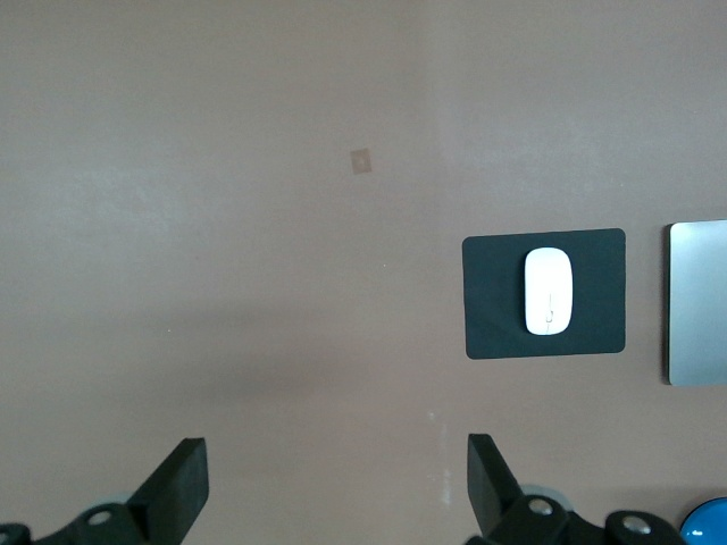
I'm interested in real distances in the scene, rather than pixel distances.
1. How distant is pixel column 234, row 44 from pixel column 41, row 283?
416 mm
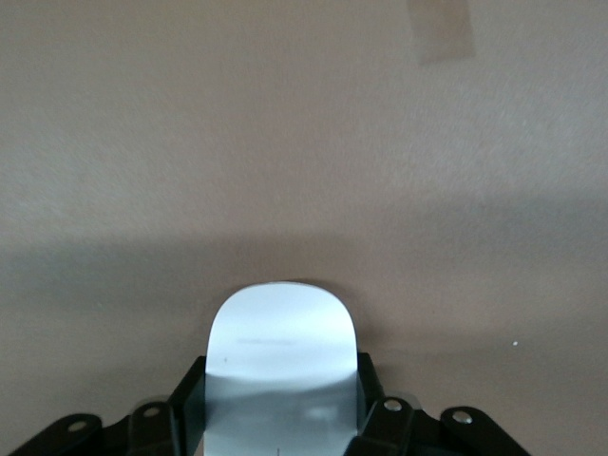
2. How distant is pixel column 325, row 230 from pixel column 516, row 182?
81 mm
